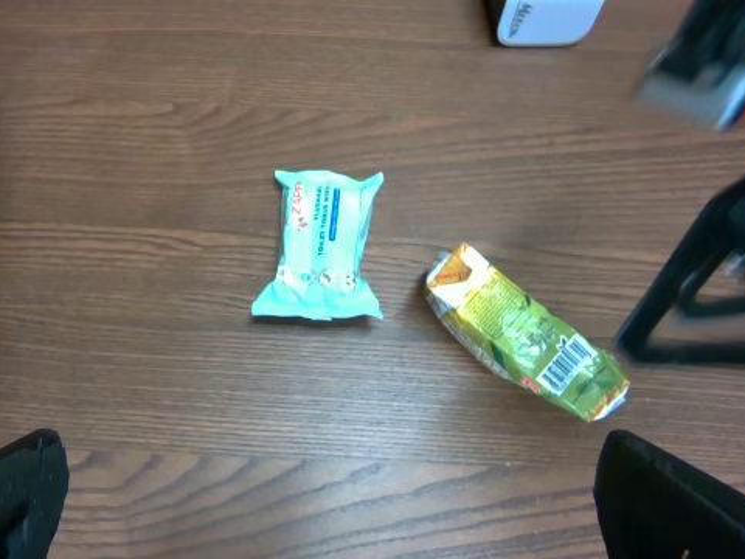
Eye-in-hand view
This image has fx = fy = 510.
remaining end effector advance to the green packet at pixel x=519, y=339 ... 19.1 cm
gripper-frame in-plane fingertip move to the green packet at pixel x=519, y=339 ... right by 12.1 cm / down by 9.6 cm
